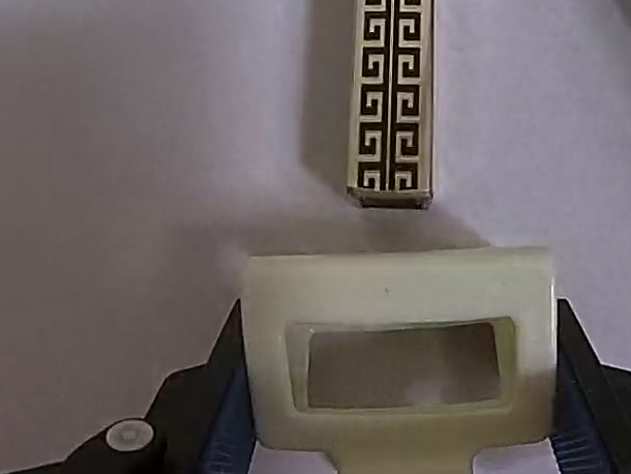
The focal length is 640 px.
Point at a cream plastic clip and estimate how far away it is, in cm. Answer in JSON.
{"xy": [399, 353], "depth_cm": 11.8}
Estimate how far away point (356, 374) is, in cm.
11.4
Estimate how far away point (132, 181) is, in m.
0.134
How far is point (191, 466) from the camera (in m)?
0.073
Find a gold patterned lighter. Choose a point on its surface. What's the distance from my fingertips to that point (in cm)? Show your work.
Where the fingertips would meet: at (400, 328), depth ≈ 12.9 cm
Gold patterned lighter: at (393, 20), depth ≈ 11.7 cm
Forward = object depth - fingertip depth = 11.7 - 12.9 = -1.2 cm
Right of the fingertips ≈ -0.1 cm
Down from the fingertips ≈ -6.1 cm
Straight-line distance = √(forward² + right² + down²) = √((-1.2)² + (-0.1)² + (-6.1)²) = 6.2 cm
